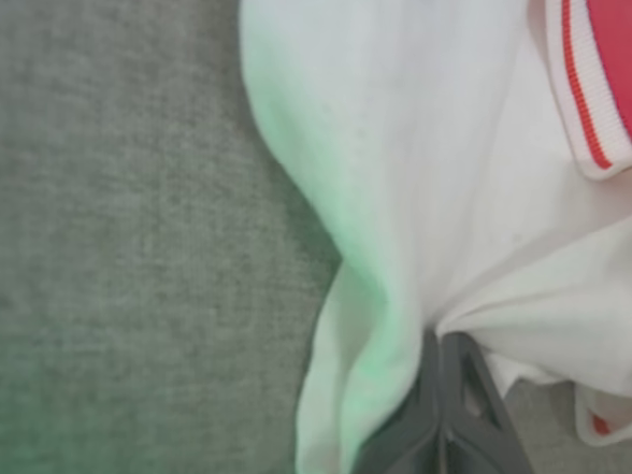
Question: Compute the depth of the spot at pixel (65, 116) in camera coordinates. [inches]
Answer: Maybe 3.0 inches.

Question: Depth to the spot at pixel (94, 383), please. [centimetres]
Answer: Close to 7.1 centimetres.

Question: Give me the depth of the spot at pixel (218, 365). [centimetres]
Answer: Estimated at 7.7 centimetres.

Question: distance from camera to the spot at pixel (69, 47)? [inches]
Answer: Roughly 3.1 inches.

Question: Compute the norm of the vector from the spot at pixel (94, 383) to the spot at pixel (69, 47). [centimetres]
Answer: They're about 4.4 centimetres apart.

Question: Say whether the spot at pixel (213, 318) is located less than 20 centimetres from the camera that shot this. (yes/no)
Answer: Yes

